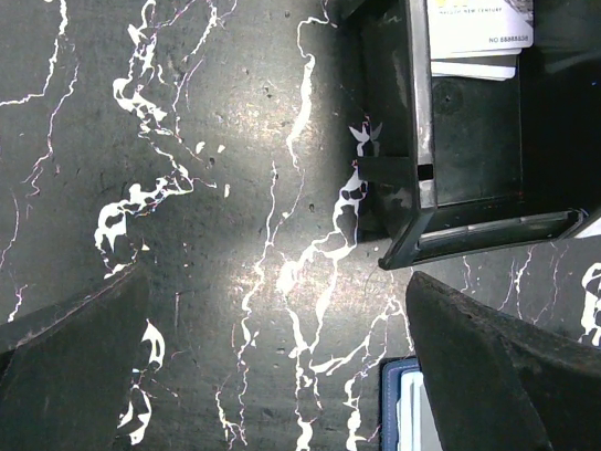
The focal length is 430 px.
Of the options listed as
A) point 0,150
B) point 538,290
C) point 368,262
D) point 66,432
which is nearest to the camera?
point 66,432

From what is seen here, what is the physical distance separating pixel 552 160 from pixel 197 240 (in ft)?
0.70

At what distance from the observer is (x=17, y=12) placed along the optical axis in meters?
0.21

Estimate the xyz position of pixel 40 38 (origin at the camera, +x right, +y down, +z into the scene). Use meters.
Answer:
(-0.135, -0.097, 0.216)

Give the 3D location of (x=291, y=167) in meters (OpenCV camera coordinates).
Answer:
(-0.006, -0.034, 0.253)

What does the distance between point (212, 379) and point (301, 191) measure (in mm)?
127

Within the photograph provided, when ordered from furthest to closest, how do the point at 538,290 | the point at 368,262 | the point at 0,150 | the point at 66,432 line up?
the point at 538,290 > the point at 368,262 > the point at 0,150 > the point at 66,432

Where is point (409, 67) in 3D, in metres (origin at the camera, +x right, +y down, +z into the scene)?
(0.044, -0.064, 0.178)

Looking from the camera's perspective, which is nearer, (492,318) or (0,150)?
(492,318)

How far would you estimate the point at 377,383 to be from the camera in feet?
0.94

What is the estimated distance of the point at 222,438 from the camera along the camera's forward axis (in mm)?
272

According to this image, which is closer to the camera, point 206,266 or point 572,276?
point 206,266

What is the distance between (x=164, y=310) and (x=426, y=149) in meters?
0.17

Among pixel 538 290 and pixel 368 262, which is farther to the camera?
pixel 538 290

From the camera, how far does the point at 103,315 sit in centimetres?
11.0

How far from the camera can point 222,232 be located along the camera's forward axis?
25.1 centimetres

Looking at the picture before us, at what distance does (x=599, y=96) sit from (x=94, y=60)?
260 millimetres

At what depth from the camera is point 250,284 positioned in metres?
0.26

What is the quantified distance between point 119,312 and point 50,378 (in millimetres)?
36

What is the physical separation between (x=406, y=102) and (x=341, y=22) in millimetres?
78

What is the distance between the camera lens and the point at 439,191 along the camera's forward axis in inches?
10.67

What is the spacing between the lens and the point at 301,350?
0.27 metres

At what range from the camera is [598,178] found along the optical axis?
0.754 feet
